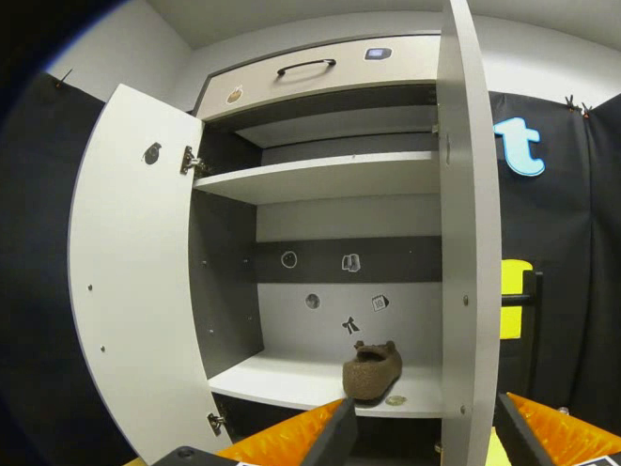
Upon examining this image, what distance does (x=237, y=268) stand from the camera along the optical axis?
72.8cm

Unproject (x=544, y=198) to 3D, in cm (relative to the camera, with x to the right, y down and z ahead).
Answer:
(84.2, -17.7, 86.4)

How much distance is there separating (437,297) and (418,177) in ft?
1.107

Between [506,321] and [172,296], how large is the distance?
1025 mm

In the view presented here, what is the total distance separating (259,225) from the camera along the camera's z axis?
83.7 centimetres

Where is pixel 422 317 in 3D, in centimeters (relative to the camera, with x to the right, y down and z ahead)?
(26.3, 23.1, 66.1)

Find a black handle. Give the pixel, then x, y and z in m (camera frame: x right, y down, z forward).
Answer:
(303, 67), at (-0.044, -0.350, 0.492)

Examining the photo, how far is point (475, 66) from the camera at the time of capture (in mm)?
160

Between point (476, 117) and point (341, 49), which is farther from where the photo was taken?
point (341, 49)

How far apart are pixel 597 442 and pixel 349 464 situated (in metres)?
0.605

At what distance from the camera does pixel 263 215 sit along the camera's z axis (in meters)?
0.837

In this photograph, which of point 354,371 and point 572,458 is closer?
point 572,458

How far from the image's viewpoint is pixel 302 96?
494mm

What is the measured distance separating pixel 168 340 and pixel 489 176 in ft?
1.743

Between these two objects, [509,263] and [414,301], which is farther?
[509,263]

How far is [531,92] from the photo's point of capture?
0.935 metres

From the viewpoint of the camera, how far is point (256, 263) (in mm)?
821

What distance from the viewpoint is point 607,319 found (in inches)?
24.87
